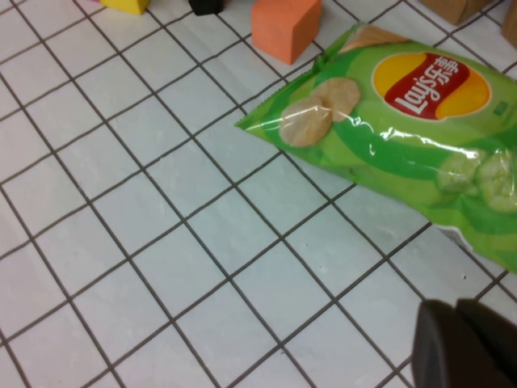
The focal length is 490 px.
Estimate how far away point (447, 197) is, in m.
0.258
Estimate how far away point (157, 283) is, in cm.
28.4
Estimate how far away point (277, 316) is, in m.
0.274
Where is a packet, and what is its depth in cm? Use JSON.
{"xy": [397, 115], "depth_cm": 25.8}
